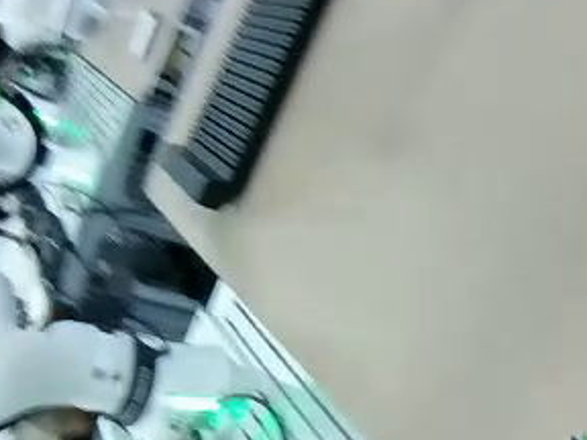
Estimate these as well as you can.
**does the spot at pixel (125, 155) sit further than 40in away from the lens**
Yes.

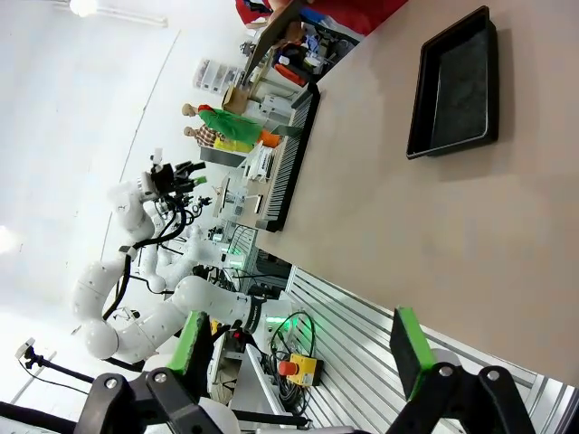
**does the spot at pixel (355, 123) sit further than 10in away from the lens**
Yes.

